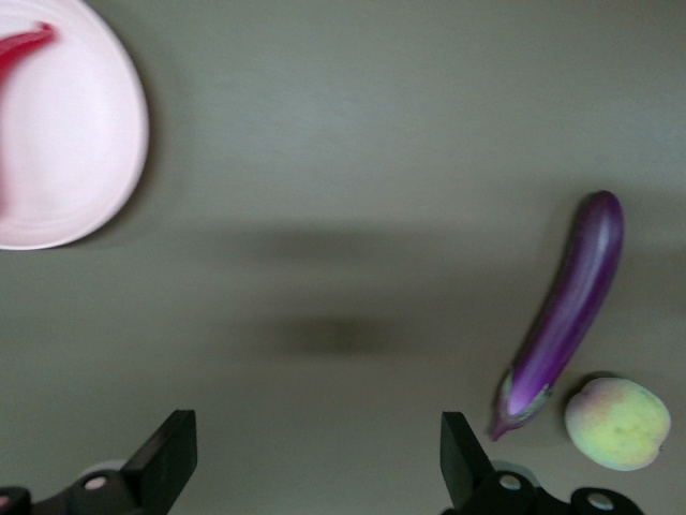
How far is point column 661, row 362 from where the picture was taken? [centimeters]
40.8

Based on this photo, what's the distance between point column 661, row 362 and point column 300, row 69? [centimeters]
43.9

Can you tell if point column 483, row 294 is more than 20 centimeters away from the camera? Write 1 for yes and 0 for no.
1

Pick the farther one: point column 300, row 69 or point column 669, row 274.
point column 669, row 274

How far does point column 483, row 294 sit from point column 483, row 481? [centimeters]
28.9

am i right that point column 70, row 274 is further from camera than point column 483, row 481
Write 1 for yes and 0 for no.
1

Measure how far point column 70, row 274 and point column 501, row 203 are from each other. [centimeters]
37.5

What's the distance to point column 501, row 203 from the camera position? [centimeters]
36.4

